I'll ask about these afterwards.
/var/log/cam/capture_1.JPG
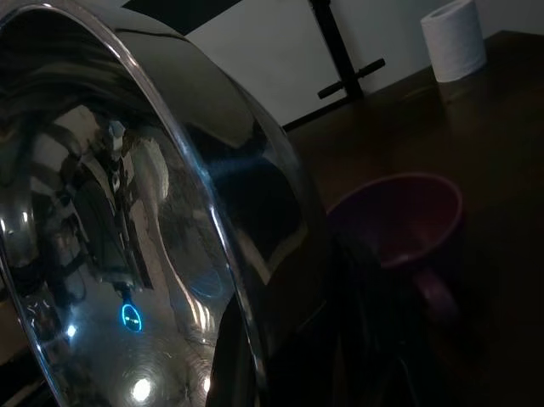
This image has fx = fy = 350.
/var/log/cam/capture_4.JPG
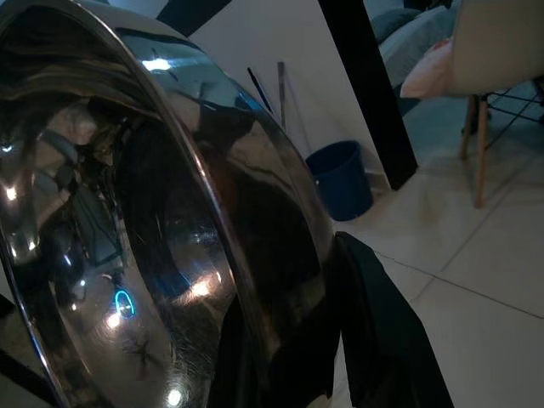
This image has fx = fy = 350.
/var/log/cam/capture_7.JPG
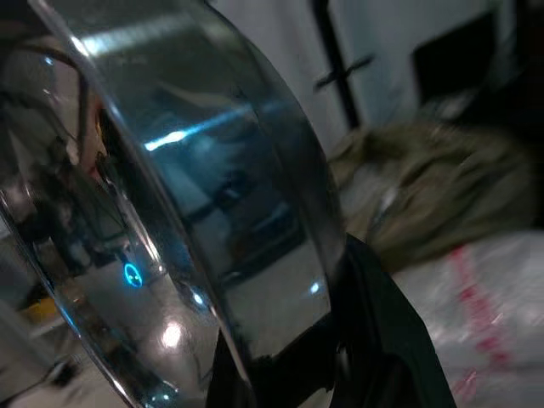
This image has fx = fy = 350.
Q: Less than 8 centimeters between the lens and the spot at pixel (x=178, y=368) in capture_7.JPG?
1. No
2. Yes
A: 1
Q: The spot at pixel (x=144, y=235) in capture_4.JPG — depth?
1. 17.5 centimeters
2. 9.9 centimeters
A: 1
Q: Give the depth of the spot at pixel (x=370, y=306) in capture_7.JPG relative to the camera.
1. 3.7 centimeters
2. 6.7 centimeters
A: 2
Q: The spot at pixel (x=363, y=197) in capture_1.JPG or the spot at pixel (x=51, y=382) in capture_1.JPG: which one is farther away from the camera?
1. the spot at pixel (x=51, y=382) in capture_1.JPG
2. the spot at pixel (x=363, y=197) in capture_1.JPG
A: 2
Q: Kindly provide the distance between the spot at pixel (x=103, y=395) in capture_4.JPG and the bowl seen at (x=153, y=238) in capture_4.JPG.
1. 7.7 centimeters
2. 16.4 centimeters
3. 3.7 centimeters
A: 1
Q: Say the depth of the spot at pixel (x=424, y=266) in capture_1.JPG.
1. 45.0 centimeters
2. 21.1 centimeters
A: 2
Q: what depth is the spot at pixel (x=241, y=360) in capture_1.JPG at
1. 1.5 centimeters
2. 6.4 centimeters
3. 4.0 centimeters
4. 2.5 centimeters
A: 2
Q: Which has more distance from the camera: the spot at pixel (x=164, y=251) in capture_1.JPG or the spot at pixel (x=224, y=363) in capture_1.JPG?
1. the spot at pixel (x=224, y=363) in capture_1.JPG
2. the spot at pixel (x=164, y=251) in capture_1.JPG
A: 2
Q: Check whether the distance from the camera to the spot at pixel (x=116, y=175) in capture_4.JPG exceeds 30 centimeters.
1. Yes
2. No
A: 2
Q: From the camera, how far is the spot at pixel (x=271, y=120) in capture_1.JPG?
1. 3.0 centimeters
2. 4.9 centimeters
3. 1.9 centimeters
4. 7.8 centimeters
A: 4
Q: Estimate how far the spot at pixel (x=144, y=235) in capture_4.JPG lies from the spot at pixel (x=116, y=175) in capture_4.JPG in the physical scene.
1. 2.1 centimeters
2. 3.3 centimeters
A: 2
